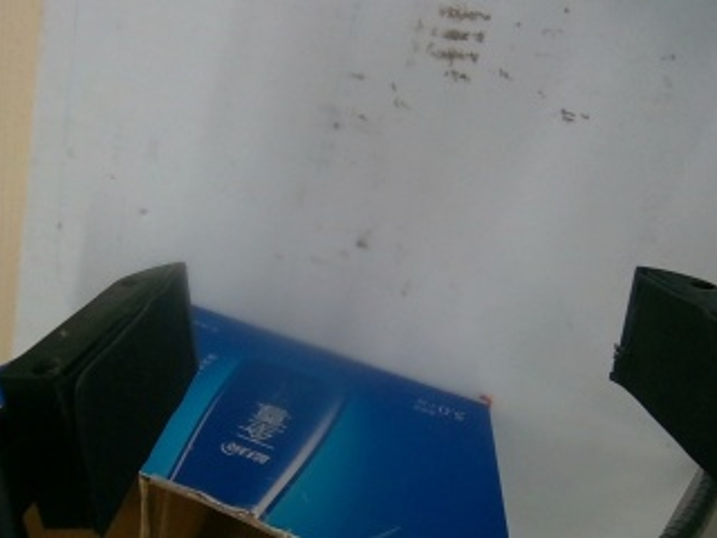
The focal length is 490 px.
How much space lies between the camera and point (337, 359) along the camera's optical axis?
1.091 feet

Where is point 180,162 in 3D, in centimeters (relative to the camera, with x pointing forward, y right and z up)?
(32.6, -11.9, 7.1)

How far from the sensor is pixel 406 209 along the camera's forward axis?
1.011 ft

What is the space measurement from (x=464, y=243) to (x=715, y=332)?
0.790 ft

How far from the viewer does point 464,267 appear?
31.1cm

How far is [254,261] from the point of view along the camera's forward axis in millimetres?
334

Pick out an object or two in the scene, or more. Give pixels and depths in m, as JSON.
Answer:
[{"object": "white counter sheet", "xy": [388, 225], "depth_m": 0.313}]

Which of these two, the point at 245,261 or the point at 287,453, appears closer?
the point at 287,453

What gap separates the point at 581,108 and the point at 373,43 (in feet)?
0.42

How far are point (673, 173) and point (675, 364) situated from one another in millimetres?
251

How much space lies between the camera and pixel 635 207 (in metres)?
0.29

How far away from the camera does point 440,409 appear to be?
0.31m

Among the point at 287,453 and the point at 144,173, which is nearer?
the point at 287,453

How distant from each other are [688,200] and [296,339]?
260mm

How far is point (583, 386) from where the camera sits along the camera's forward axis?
12.50 inches

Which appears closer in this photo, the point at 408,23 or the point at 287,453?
the point at 287,453

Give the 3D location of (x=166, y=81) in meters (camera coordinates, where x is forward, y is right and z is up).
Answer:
(0.314, -0.124, 0.121)

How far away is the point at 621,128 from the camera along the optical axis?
10.95 inches
